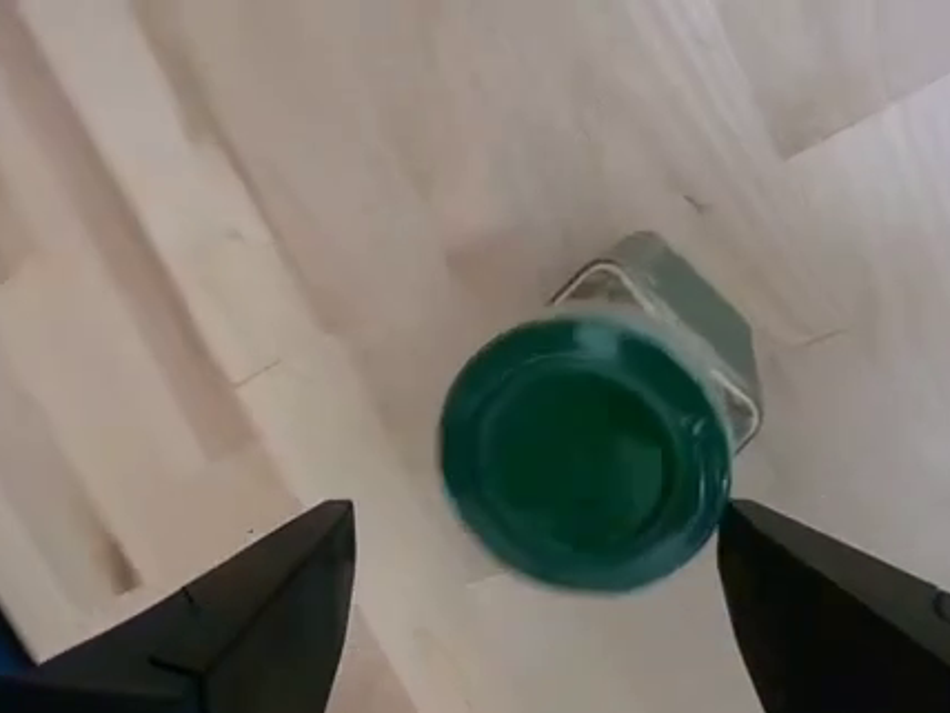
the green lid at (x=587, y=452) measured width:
4 cm
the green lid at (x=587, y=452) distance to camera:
10 cm
